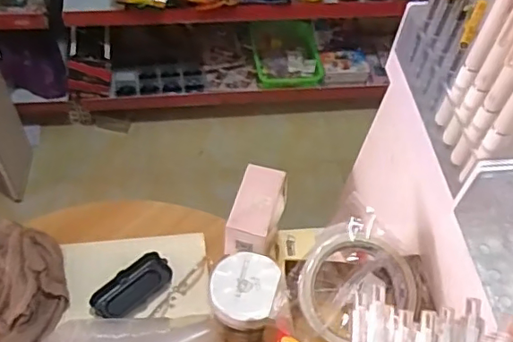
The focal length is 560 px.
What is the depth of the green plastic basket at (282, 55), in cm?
180.4
